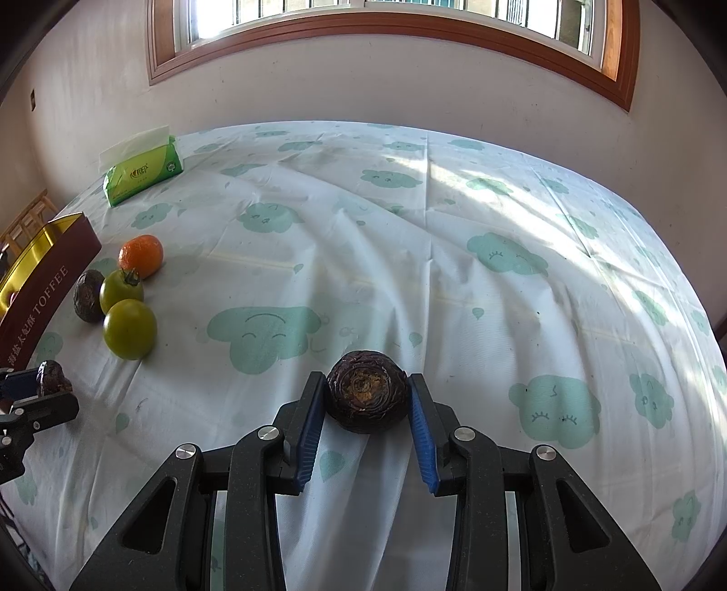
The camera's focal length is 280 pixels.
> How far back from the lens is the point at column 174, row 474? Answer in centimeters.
5.3 cm
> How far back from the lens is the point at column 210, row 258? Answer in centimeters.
18.8 cm
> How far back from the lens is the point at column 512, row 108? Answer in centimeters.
49.6 cm
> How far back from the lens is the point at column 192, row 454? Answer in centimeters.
6.3 cm
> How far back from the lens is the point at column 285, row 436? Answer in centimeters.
7.7 cm
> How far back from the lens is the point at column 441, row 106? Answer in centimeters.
54.9 cm
